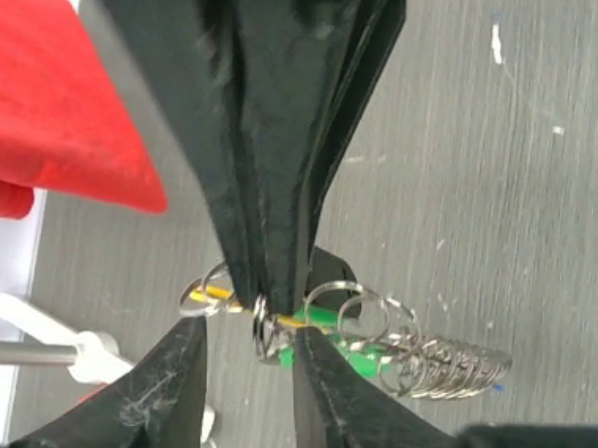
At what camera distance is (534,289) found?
478 millimetres

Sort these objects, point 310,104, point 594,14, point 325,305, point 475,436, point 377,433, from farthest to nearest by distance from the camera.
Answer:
point 594,14
point 325,305
point 310,104
point 377,433
point 475,436

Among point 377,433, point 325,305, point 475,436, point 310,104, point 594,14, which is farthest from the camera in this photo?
point 594,14

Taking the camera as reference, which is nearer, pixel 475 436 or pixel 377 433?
pixel 475 436

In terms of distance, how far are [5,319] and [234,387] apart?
346 millimetres

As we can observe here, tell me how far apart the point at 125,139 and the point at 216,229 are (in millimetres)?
400

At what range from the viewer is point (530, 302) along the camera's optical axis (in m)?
0.477

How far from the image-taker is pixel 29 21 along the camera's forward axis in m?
0.505

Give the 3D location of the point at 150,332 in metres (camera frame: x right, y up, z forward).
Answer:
(-0.162, -0.118, 0.659)

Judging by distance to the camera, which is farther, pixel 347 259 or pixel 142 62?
pixel 347 259

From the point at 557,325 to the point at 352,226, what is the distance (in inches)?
7.41

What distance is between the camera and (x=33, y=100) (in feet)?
1.455

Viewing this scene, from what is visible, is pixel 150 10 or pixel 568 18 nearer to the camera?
pixel 150 10

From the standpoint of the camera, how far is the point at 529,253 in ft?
1.589

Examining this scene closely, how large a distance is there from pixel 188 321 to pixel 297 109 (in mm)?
60

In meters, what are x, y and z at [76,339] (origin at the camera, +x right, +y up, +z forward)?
(-0.247, -0.129, 0.663)

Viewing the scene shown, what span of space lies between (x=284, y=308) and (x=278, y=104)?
5.4 centimetres

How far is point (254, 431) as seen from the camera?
0.575m

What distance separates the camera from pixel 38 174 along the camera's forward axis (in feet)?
1.300

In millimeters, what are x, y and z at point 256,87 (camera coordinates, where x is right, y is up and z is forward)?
(-7, 22, 100)

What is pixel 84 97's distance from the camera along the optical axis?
19.55 inches

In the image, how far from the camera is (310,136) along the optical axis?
0.107 metres

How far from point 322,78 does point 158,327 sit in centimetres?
59.2
